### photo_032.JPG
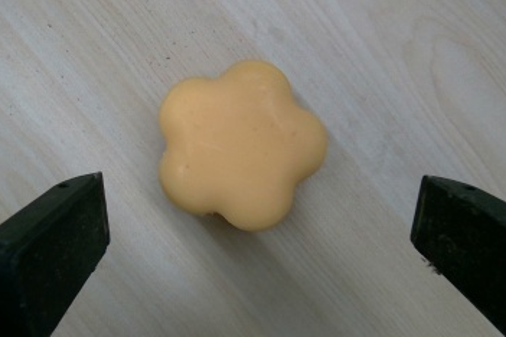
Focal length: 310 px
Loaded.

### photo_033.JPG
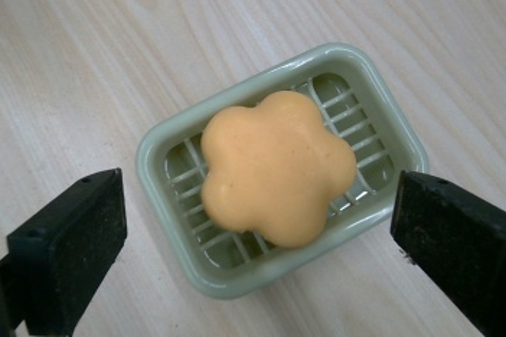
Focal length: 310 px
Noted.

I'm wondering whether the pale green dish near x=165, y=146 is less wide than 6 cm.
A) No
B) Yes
A)
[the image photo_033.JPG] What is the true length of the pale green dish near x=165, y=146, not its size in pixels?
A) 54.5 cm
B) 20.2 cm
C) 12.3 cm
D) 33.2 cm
C)
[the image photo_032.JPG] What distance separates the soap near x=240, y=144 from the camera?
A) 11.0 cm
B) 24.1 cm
A)
